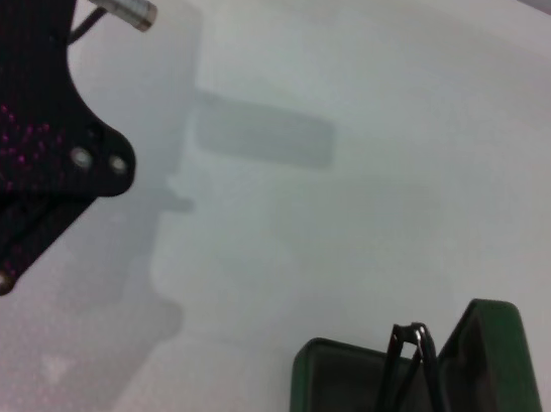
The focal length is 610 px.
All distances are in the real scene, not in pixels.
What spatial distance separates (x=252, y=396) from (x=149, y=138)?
0.490 ft

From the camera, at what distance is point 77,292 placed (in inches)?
10.63

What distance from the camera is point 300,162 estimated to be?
369 millimetres

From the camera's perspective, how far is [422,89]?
18.38 inches

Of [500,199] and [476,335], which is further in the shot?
[500,199]

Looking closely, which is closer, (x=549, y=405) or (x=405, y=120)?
(x=549, y=405)

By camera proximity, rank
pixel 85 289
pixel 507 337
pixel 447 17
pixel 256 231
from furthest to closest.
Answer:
pixel 447 17, pixel 256 231, pixel 85 289, pixel 507 337

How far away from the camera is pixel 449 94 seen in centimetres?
47.8

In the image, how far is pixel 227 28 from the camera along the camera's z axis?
0.42 m

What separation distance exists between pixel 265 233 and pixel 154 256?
0.06 metres

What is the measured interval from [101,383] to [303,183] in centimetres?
16.3

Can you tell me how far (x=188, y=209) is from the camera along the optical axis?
31.8cm

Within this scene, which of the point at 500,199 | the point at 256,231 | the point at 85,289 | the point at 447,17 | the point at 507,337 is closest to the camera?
the point at 507,337

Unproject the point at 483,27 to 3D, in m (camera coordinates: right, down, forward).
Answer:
(0.193, -0.165, 0.566)

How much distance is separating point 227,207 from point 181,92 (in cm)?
8.3

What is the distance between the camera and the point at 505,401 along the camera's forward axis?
0.21 metres

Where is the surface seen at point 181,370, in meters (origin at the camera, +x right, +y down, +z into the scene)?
(-0.041, 0.071, 0.266)

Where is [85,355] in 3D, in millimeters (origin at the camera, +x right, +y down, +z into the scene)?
(-78, 61, 255)

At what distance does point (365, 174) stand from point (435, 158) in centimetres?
6.7

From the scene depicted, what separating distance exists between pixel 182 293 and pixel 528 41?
0.46 metres

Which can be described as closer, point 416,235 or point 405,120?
point 416,235

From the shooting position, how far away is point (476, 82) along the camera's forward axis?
19.87 inches

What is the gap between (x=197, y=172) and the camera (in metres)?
0.33
